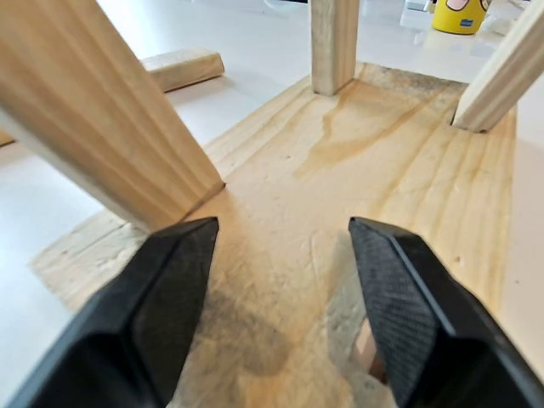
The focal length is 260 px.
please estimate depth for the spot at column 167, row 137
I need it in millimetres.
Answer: about 100 millimetres
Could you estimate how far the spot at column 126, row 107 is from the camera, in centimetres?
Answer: about 8.7 centimetres
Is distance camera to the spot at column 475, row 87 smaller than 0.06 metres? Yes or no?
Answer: no
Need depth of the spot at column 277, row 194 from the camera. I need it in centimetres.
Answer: about 12.5 centimetres
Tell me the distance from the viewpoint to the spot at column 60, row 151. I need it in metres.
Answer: about 0.075 metres
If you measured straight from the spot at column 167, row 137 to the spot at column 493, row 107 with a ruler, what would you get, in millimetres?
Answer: about 172 millimetres
